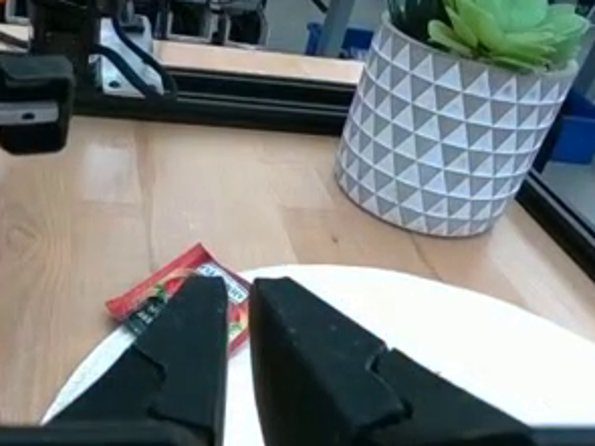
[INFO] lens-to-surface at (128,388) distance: 63mm
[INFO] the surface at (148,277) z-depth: 360mm
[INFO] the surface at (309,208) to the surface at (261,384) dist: 377mm
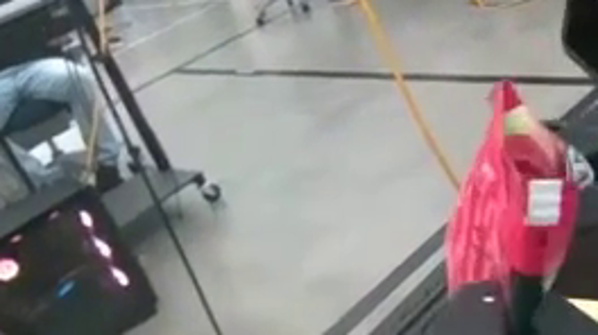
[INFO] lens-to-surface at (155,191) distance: 3285mm
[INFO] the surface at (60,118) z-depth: 3361mm
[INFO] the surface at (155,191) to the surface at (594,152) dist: 3222mm
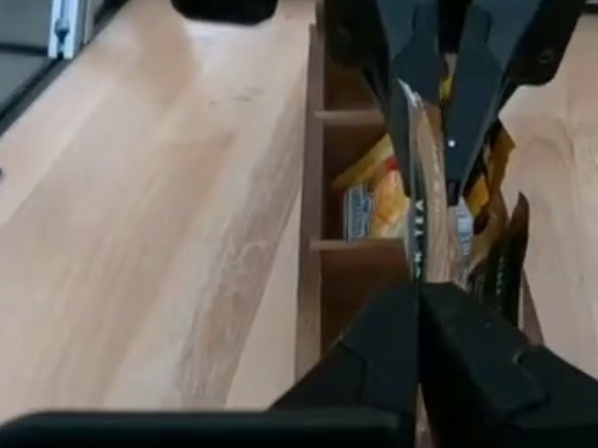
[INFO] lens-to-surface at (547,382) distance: 62mm
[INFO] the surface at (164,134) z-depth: 342mm
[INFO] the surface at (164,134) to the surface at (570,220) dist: 230mm
